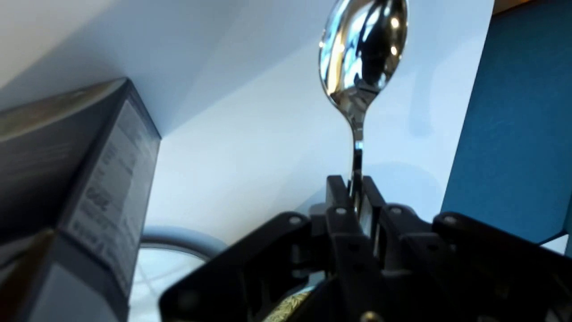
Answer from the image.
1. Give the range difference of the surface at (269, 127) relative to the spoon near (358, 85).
7.4 centimetres
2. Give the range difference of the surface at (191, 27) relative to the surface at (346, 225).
6.6 centimetres
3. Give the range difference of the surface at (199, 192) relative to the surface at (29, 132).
9.5 centimetres
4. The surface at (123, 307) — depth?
10.5 centimetres
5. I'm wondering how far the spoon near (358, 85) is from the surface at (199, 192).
14.6 centimetres
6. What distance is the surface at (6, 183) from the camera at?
11.5 centimetres
